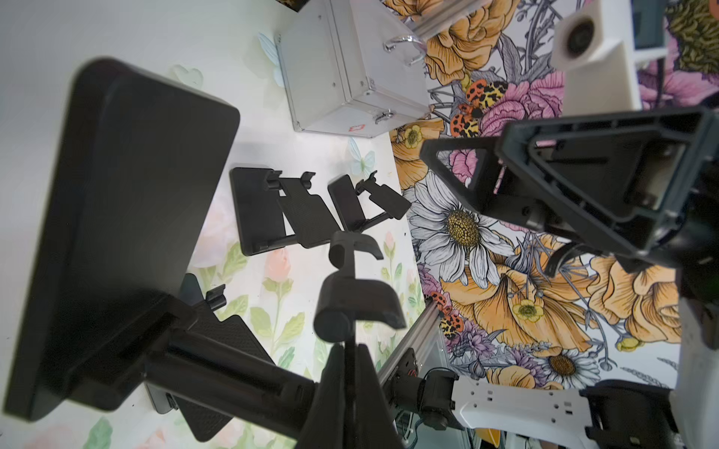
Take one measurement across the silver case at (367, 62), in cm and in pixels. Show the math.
True size ≈ 26.4 cm
Edges: (284, 80), (420, 52)
Size in the image = √((420 - 284)² + (80 - 52)²) = 139 px
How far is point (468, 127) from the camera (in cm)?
67.2
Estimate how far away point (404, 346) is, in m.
0.611
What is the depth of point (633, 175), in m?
0.125
